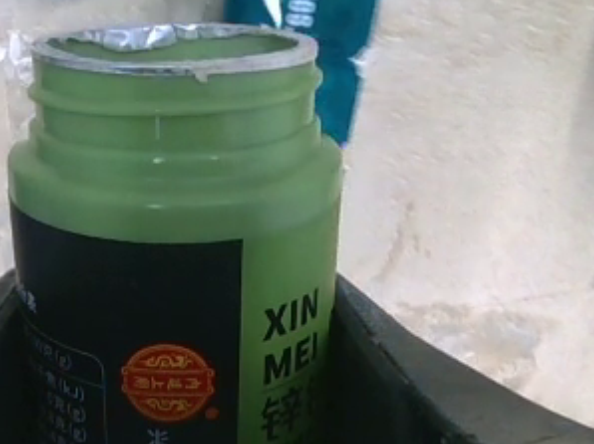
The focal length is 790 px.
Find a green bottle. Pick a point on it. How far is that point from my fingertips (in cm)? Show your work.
Where the fingertips would meet: pixel (179, 287), depth ≈ 14.9 cm
Green bottle: pixel (174, 182), depth ≈ 9.4 cm
Forward = object depth - fingertip depth = 9.4 - 14.9 = -5.5 cm
Right of the fingertips ≈ 0.0 cm
Down from the fingertips ≈ -1.9 cm
Distance = √(forward² + right² + down²) = √((-5.5)² + 0.0² + (-1.9)²) = 5.8 cm
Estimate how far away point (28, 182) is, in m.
0.101
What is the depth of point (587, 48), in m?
0.240
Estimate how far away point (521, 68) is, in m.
0.242
